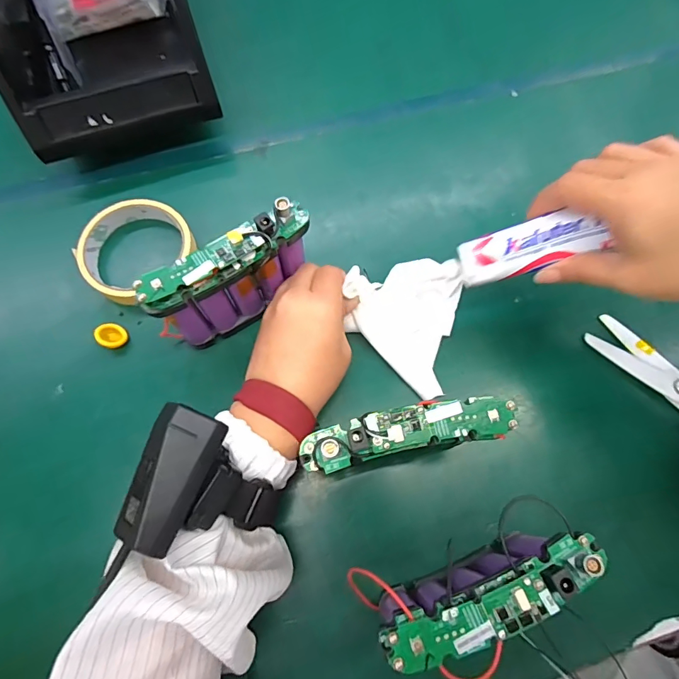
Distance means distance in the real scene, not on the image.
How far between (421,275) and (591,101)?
25.6 cm

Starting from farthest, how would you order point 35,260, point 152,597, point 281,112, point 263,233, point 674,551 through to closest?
point 281,112, point 35,260, point 674,551, point 263,233, point 152,597

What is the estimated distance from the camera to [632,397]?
329mm

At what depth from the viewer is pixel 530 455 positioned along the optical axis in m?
0.32

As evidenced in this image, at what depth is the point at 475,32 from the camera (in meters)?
0.44

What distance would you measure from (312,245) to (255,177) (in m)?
0.09

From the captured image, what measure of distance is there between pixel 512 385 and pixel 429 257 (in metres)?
0.12

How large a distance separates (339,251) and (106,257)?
19.8 cm

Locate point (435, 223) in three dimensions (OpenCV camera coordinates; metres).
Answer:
(0.083, -0.100, 0.374)

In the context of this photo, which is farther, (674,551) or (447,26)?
(447,26)

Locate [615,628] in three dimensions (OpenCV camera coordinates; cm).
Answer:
(17.8, 18.7, 28.0)

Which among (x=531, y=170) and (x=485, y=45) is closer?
(x=531, y=170)

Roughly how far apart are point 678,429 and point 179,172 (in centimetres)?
45.8

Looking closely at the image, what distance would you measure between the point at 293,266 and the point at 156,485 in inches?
6.99

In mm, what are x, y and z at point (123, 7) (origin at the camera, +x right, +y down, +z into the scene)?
(-203, -313, 408)

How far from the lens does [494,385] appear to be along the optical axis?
13.07 inches

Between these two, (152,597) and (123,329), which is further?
(123,329)

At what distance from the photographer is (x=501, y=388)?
1.086 feet

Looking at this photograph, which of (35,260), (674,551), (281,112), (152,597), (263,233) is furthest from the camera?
(281,112)

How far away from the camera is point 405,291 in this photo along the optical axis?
351 millimetres

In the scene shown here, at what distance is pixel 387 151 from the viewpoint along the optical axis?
0.40 m

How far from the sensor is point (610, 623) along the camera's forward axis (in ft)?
0.92

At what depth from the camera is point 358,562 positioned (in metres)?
0.30
